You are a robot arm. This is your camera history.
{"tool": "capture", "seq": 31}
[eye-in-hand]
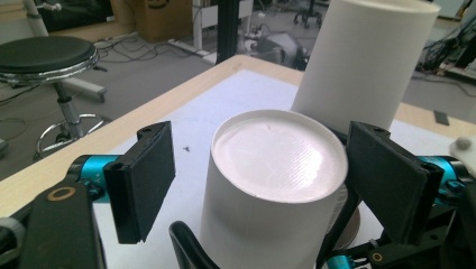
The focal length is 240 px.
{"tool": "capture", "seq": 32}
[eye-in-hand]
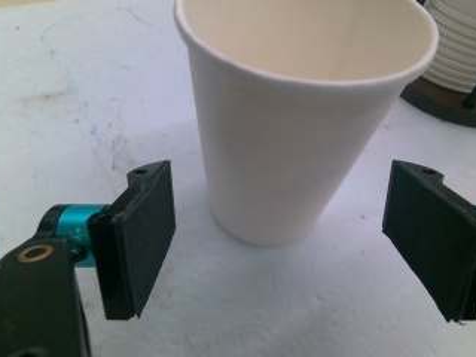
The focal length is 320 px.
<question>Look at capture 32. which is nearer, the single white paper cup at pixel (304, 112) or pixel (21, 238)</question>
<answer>It's the single white paper cup at pixel (304, 112).</answer>
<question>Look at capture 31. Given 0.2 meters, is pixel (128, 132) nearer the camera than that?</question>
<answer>nope</answer>
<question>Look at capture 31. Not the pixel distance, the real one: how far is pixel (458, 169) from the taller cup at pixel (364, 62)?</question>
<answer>0.07 meters</answer>
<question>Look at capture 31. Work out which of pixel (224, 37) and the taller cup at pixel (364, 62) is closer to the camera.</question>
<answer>I'd say the taller cup at pixel (364, 62).</answer>
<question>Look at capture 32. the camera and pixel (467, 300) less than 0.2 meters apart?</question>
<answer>yep</answer>
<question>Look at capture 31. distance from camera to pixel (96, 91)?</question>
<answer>Depth: 1.47 meters.</answer>
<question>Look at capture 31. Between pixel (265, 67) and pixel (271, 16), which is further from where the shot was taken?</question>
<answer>Pixel (271, 16).</answer>
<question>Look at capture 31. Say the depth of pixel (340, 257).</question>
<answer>About 0.16 meters.</answer>
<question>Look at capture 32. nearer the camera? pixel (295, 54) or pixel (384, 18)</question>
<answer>Pixel (384, 18) is closer.</answer>
